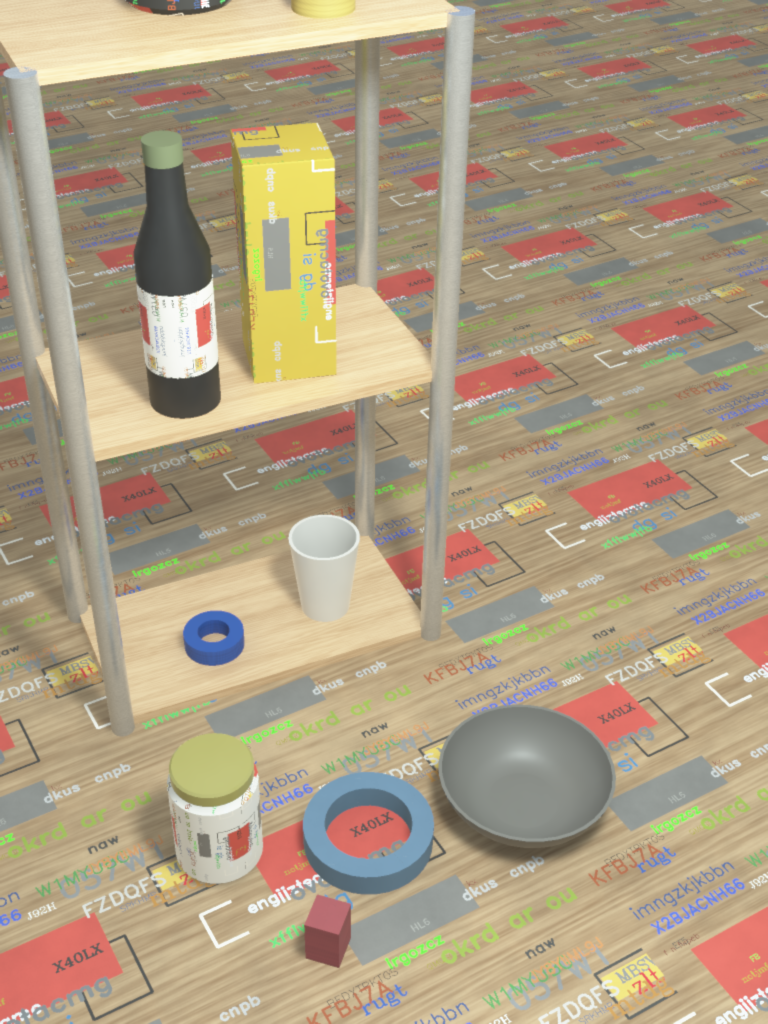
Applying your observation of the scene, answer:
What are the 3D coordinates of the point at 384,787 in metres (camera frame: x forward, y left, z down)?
(1.199, 0.000, 0.244)

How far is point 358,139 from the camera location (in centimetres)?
120.9

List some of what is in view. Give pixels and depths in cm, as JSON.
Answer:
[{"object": "bowl", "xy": [526, 775], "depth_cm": 123.7}, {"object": "cup", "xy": [324, 575], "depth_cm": 133.4}]

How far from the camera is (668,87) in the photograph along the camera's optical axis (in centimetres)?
256.1

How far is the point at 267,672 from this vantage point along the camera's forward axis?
1.327 m

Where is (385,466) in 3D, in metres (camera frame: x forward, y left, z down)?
(1.611, -0.002, -0.054)

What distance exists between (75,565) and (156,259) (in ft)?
1.381

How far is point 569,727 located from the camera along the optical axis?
1239 mm

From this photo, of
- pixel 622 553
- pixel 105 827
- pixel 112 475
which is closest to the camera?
pixel 105 827

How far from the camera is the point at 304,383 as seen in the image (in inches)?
45.92

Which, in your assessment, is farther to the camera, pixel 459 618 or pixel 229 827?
pixel 459 618

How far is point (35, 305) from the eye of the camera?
1168 millimetres

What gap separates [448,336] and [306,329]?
0.121 meters

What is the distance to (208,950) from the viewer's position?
1095mm

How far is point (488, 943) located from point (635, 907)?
5.13 inches

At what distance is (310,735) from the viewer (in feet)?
4.190

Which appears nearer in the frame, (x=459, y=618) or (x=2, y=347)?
(x=459, y=618)

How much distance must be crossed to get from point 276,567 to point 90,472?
396 millimetres
